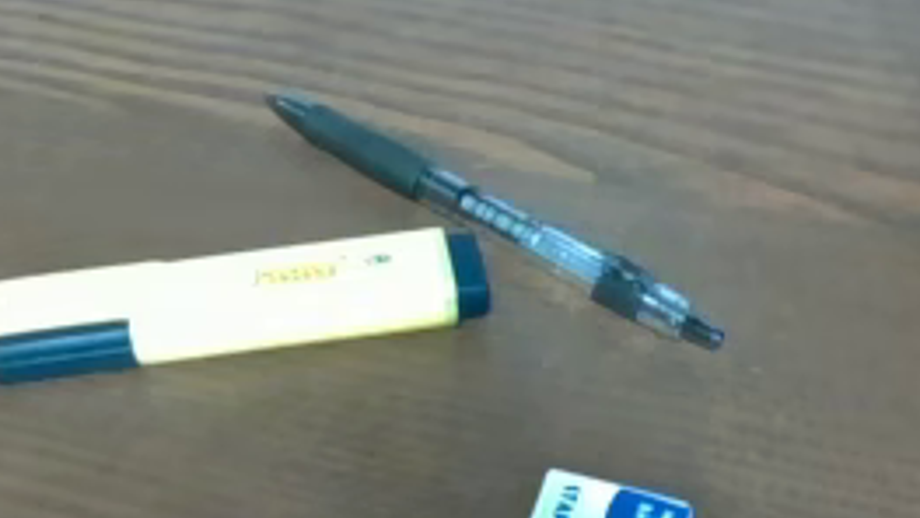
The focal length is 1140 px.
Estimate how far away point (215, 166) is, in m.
0.311
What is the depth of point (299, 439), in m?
0.255
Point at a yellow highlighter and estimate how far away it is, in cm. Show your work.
Location: (148, 313)
Edge pixels: (225, 255), (238, 353)
Apparent size = sqrt((238 - 225)**2 + (353 - 255)**2) = 99 px
Physical size ~ 2.3 cm
Depth = focal length * physical size / apparent size = 1140 * 2.3 / 99 = 26.5 cm
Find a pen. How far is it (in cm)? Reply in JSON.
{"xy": [620, 285], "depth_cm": 27.9}
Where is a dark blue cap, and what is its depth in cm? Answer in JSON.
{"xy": [71, 351], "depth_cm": 25.6}
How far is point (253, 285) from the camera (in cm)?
26.4
